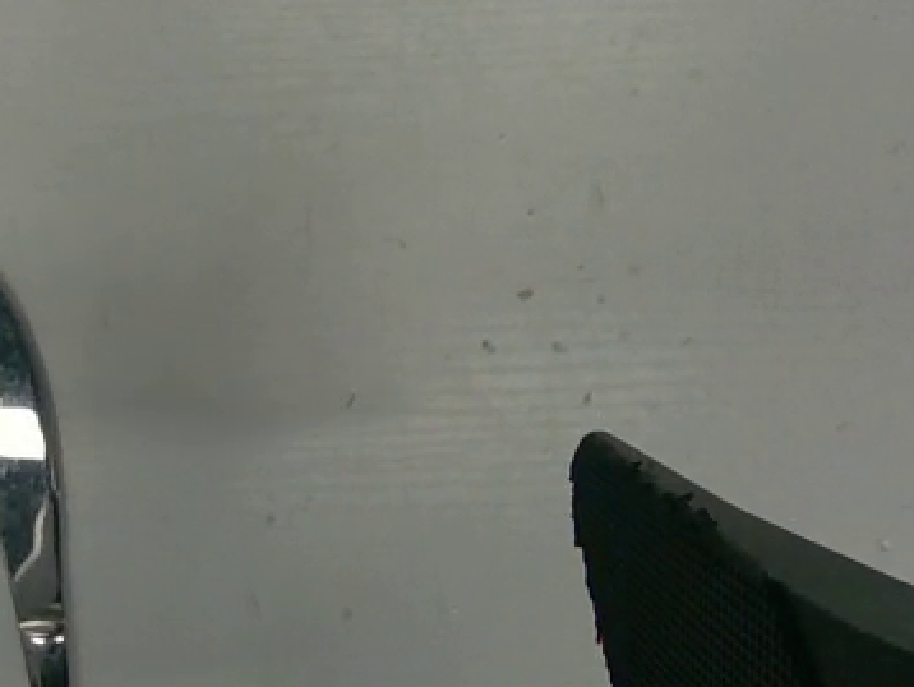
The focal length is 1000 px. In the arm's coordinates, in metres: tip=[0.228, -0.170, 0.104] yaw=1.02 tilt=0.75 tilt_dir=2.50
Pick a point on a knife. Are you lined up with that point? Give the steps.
Knife: at (11, 389)
Where the gripper would land if lowered vertically: (243, 407)
Offset right in the picture ≈ -0.056 m
Offset up in the picture ≈ 0.005 m
Picture right, in the arm's axes = (cos(yaw), sin(yaw)) = (cos(1.02), sin(1.02)) = (0.523, 0.852)
Picture up, in the arm's axes = (-sin(yaw), cos(yaw)) = (-0.852, 0.523)
Move = offset right × picture right + offset up × picture up = -0.056 × (0.523, 0.852) + 0.005 × (-0.852, 0.523) = (-0.034, -0.045) m
Goal = tip + move = (0.228, -0.170) + (-0.034, -0.045) = (0.194, -0.215) m
Length of the move = √((-0.034)² + (-0.045)²) = 0.056 m
Lined up (within 0.02 m)? 0.056 ≥ 0.02, so no
